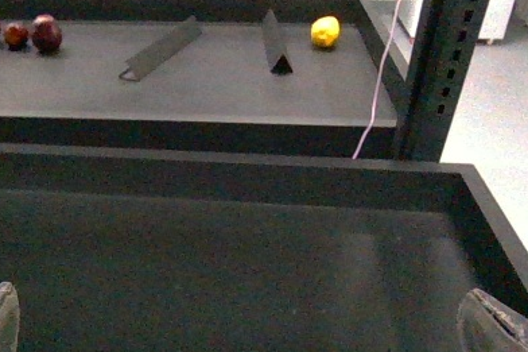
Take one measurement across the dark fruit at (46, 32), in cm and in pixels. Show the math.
True size ≈ 9.2 cm
Edges: (46, 15), (46, 53)
Size in pixels = 53 − 15 = 38 px
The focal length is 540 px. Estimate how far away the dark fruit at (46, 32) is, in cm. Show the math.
Distance = focal length × true size ÷ size in pixels = 540 × 9.2 ÷ 38 = 130.7 cm
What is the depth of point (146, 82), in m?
1.15
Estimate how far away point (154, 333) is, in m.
0.59
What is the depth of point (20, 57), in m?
1.29
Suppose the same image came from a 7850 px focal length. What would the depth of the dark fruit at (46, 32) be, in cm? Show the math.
Distance = focal length × true size ÷ size in pixels = 7850 × 9.2 ÷ 38 = 1900.5 cm
